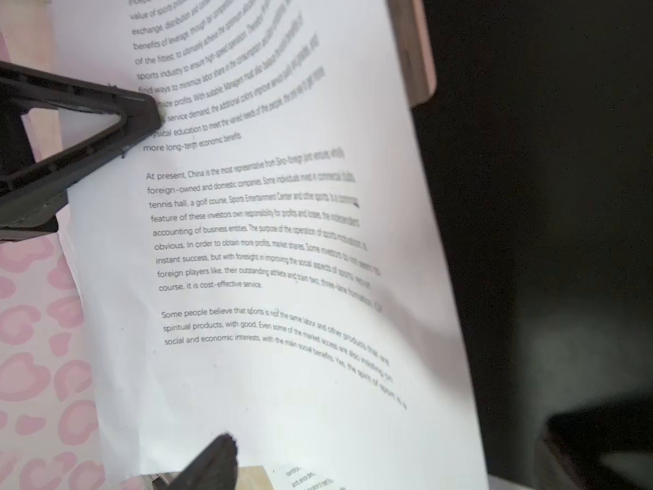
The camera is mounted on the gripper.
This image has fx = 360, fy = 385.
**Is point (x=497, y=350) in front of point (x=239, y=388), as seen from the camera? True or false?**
true

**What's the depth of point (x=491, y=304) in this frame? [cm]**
8.9

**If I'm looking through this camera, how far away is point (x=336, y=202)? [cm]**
12.2

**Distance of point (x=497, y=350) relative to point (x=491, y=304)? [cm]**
1.2

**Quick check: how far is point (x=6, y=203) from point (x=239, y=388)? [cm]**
12.1

